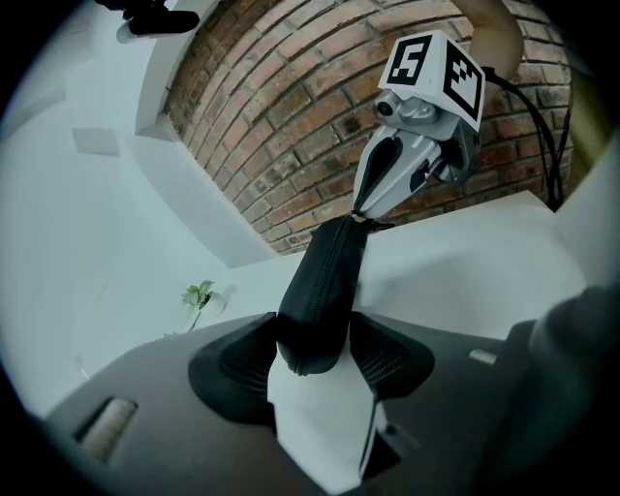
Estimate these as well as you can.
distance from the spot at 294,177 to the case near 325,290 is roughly 38 cm
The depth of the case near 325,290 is 9 cm.
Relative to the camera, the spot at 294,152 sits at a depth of 34 cm.
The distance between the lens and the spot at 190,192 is 43 cm.
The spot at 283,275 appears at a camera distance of 26 cm.
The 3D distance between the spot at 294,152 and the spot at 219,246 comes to 42 cm.
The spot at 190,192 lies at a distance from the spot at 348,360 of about 65 cm.
